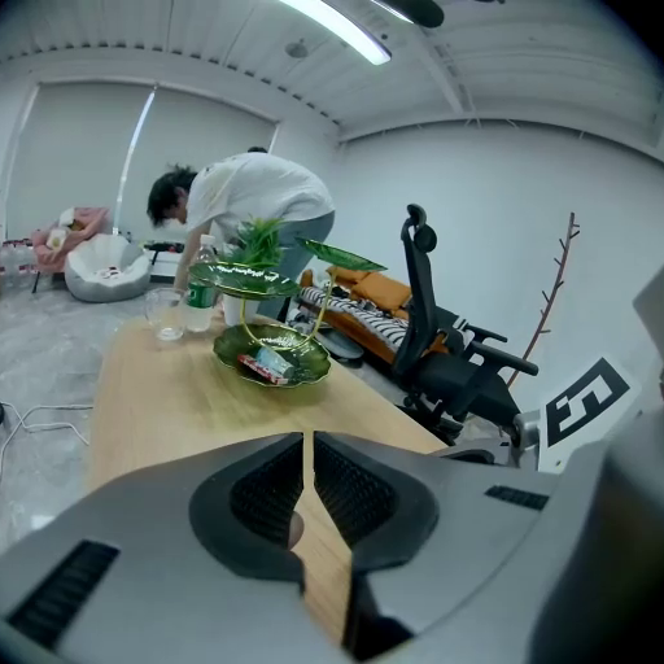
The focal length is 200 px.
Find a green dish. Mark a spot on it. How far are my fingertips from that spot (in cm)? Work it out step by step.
Where the fingertips would meet: at (321, 422), depth ≈ 11.0 cm
Green dish: at (337, 257), depth ≈ 28.6 cm
Ahead = object depth − fingertip depth = 28.6 − 11.0 = 17.6 cm
Right of the fingertips ≈ 3.7 cm
Down from the fingertips ≈ -16.9 cm
Distance = √(ahead² + right² + down²) = √(17.6² + 3.7² + (-16.9)²) = 24.7 cm
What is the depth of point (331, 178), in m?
2.682
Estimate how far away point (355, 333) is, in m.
1.645
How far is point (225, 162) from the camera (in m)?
0.567
